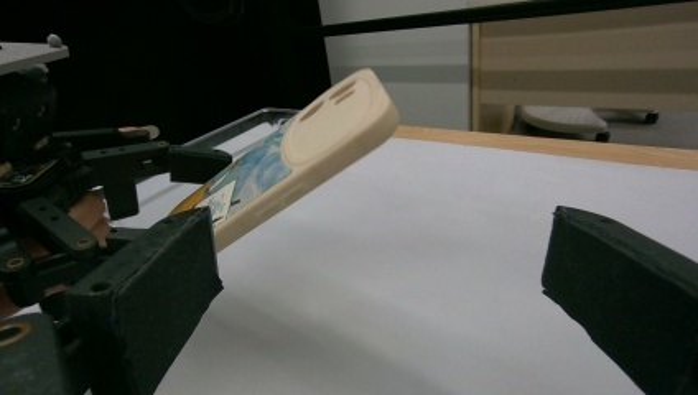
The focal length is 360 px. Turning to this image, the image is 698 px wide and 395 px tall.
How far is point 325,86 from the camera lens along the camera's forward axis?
1.61 metres

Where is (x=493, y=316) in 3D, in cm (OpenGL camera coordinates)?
(9.7, -8.0, -23.8)

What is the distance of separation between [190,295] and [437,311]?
0.20 meters

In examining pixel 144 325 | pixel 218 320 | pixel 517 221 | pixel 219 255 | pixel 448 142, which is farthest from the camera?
pixel 448 142

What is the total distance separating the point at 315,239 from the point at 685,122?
2153 mm

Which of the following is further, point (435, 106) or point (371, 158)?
point (435, 106)

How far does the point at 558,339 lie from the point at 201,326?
0.819 ft

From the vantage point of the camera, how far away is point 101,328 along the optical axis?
0.190ft

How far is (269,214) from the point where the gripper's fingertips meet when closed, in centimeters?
6.8

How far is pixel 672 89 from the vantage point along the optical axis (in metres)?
1.13

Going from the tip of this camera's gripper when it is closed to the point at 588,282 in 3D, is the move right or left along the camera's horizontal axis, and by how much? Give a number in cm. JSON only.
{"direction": "right", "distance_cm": 4.5}

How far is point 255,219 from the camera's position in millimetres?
164

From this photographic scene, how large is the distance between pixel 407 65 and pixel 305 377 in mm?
1545

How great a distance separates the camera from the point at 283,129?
214 millimetres

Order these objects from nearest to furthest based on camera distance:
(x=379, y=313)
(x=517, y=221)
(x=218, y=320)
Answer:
(x=379, y=313), (x=218, y=320), (x=517, y=221)

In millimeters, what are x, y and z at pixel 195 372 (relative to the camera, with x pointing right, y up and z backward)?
(-104, -119, -242)

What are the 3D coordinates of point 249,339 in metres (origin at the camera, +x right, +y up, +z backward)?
(-0.071, -0.103, -0.258)

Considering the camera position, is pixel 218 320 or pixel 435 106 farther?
pixel 435 106

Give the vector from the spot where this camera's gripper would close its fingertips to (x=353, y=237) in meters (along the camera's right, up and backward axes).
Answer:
(-0.004, -0.032, -0.228)

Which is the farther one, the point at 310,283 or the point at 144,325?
the point at 310,283

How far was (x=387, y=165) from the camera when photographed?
1.510 ft

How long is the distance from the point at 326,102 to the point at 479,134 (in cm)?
41.2

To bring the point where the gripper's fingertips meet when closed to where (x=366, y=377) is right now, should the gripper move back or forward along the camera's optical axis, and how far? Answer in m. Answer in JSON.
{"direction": "forward", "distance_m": 0.105}

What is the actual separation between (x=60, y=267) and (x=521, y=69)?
1522mm

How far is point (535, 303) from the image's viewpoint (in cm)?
24.0

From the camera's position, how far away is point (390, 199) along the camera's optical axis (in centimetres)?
38.6

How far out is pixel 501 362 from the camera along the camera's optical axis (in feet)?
0.69
